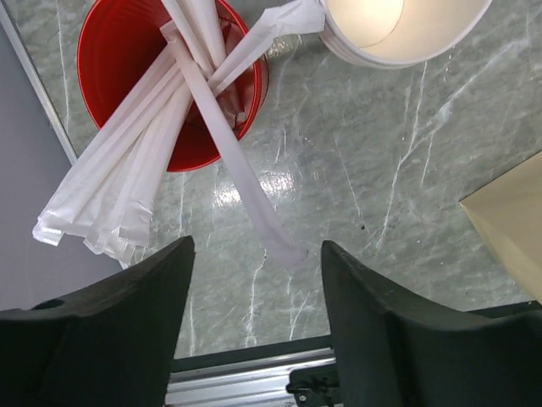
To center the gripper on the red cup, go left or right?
left
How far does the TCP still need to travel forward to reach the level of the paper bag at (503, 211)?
0.118 m
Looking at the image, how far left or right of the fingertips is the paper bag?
right 0.229 m
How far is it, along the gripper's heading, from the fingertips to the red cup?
0.136 m
